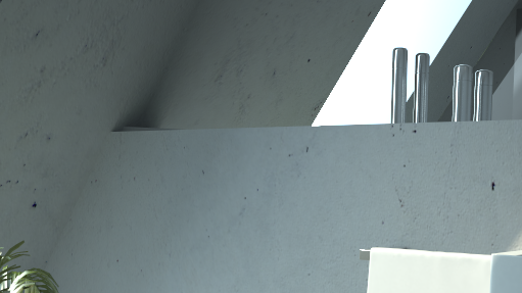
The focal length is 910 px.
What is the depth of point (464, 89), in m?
2.56
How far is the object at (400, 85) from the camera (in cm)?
271.3
